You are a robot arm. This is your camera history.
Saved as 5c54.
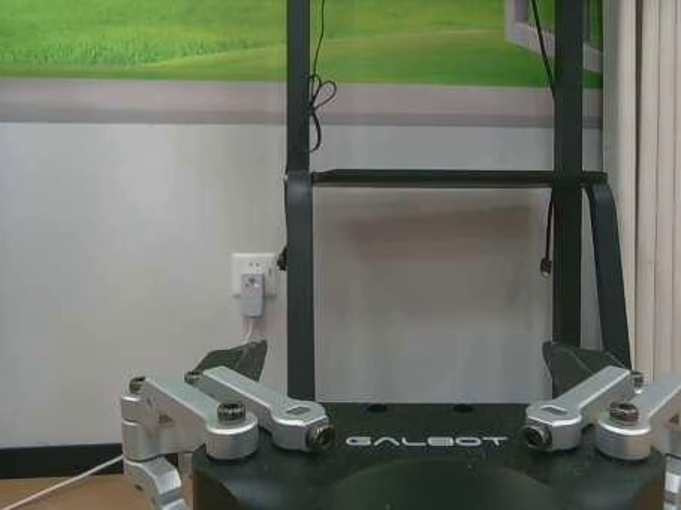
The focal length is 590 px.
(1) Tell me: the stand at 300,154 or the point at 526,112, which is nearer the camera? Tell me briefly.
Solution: The stand at 300,154.
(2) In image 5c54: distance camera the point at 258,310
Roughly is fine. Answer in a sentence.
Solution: It's 116 cm away.
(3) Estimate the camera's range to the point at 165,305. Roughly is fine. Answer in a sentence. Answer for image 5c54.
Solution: I'd estimate 118 cm.
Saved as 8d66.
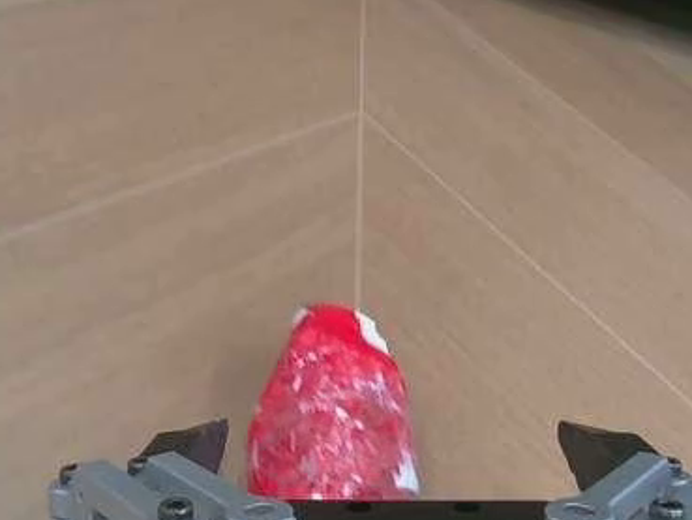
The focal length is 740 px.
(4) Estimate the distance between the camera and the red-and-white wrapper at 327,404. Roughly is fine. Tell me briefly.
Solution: Roughly 20 cm.
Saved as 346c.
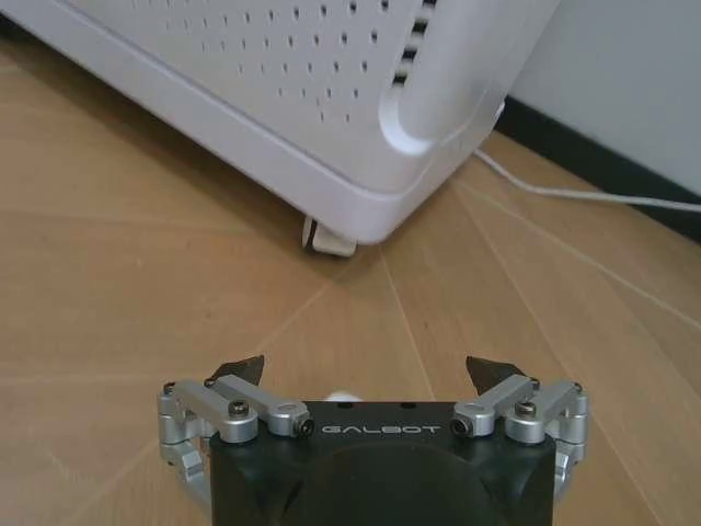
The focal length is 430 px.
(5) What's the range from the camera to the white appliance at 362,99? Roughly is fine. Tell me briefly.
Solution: Estimated at 24 cm.
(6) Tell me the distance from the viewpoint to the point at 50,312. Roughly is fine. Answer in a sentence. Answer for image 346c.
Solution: Its depth is about 25 cm.
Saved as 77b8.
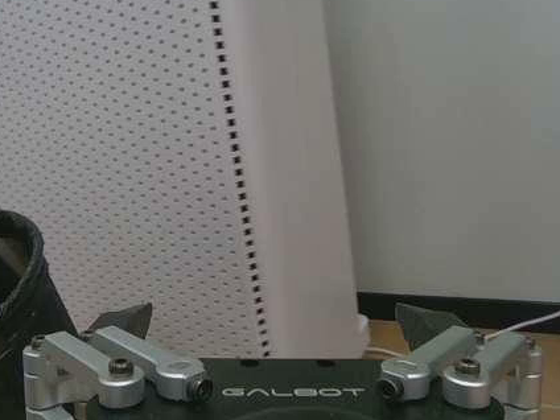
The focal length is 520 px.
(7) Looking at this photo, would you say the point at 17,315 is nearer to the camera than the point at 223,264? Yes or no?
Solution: yes
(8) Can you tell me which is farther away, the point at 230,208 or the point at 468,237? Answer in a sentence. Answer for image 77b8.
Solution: The farther one is the point at 468,237.
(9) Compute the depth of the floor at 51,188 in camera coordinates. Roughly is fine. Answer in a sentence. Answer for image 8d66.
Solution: Its depth is about 28 cm.
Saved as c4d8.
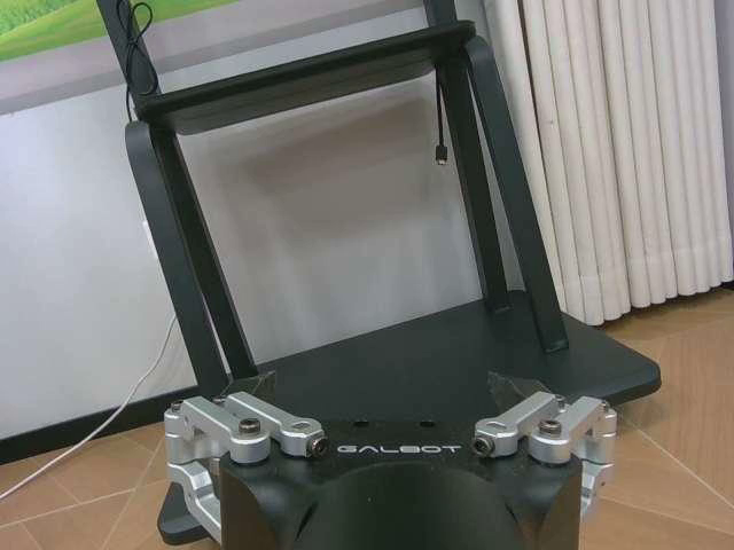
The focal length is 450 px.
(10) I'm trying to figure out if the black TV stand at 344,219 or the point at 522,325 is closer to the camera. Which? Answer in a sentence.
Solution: The closer one is the point at 522,325.
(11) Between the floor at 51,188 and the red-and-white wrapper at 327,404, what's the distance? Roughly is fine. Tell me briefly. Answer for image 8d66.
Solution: Close to 15 cm.
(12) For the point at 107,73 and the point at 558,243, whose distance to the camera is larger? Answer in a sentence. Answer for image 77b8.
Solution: The point at 558,243 is deeper.
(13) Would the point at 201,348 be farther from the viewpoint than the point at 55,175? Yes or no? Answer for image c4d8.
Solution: no
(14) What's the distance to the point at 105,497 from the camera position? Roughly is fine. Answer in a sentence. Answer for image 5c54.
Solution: The depth is 111 cm.
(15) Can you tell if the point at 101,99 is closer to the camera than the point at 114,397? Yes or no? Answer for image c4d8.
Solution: yes
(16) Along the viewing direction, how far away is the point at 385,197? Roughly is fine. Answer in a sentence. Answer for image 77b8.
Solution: It's 99 cm away.
